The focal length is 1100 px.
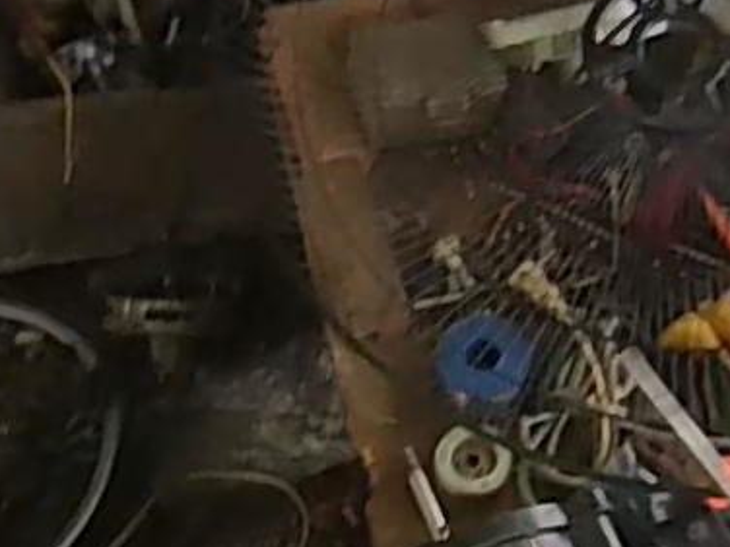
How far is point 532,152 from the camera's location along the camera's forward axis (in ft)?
2.39

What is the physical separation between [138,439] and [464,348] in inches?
17.54

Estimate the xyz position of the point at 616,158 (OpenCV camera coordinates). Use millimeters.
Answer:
(175, -80, 747)

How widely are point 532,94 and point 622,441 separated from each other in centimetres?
25.8

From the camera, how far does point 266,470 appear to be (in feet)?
3.18

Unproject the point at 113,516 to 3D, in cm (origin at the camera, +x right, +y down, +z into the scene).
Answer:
(-20.1, 19.7, 92.7)

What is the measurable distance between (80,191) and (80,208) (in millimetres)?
17

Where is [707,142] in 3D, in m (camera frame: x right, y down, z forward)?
(0.217, -0.083, 0.676)

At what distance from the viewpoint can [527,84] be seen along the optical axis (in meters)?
0.74

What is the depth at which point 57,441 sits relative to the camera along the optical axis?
3.022 feet

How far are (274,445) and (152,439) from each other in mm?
105

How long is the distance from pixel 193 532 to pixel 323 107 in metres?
0.39

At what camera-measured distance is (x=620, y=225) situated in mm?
712

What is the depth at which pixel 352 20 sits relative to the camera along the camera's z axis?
0.76 metres

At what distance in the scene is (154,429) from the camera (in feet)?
3.25

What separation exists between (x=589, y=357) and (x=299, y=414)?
409mm

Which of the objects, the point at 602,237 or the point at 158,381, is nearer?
the point at 602,237

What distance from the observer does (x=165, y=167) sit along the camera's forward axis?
3.329 ft

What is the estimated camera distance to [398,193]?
0.75 meters
